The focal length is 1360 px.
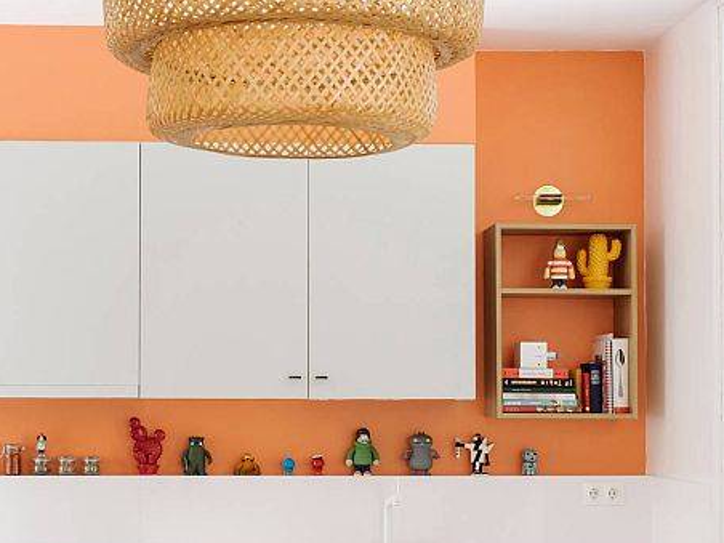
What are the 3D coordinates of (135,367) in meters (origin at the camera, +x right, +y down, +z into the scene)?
(-0.76, 0.32, 4.51)

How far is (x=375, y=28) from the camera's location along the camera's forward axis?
167cm

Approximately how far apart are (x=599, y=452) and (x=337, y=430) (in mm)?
982

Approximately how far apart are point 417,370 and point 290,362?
431mm

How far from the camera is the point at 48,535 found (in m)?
4.69

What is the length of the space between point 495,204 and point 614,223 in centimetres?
43

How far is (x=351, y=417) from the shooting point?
499cm

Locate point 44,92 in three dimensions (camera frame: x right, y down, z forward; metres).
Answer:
(-1.13, -0.64, 4.77)

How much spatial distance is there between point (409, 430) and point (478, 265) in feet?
2.17

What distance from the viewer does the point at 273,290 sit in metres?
4.57

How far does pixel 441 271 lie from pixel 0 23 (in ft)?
5.79

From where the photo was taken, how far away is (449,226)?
467 centimetres

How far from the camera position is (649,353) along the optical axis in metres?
5.07

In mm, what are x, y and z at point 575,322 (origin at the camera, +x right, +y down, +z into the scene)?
(782, 193, 5103)

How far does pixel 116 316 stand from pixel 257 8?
304cm

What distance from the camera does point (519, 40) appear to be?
5040 millimetres

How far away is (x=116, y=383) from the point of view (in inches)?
177

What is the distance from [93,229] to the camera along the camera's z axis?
4.52 meters
